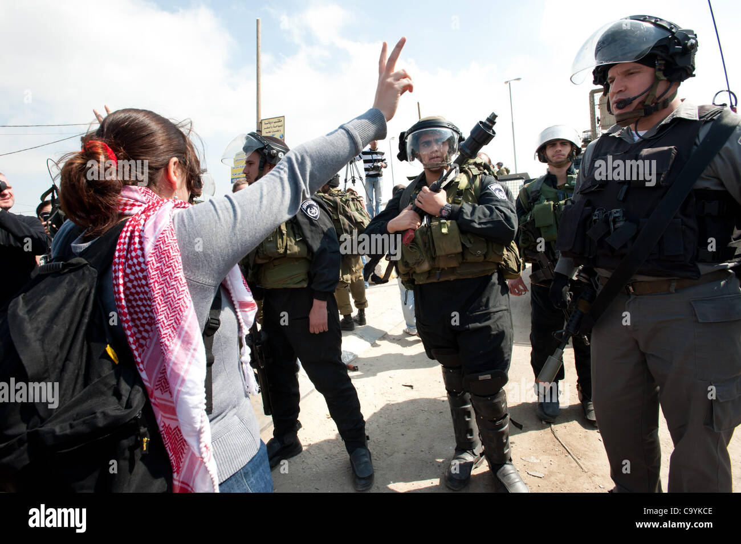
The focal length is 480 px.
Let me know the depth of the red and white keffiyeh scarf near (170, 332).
approximately 0.97 meters
